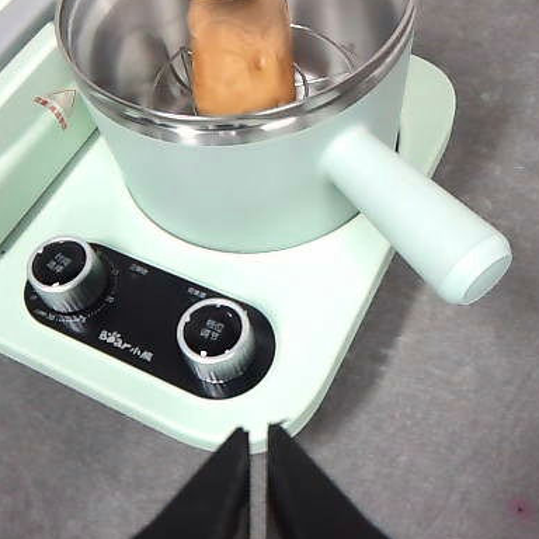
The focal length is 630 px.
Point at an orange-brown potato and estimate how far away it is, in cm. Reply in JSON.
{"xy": [242, 55], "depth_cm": 27.3}
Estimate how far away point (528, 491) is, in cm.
30.2
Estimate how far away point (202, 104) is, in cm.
29.0
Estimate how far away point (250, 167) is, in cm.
26.2
